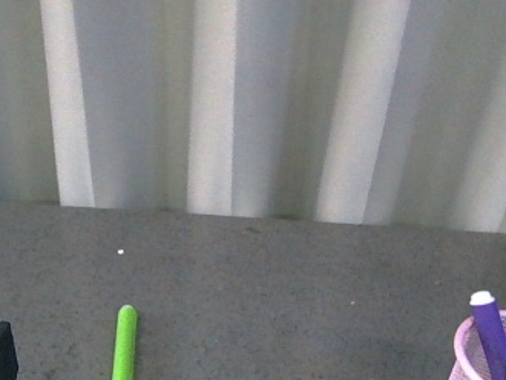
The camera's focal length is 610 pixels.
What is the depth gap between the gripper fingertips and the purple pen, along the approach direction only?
Approximately 22 centimetres.

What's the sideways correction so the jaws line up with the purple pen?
About 17 centimetres to the right.

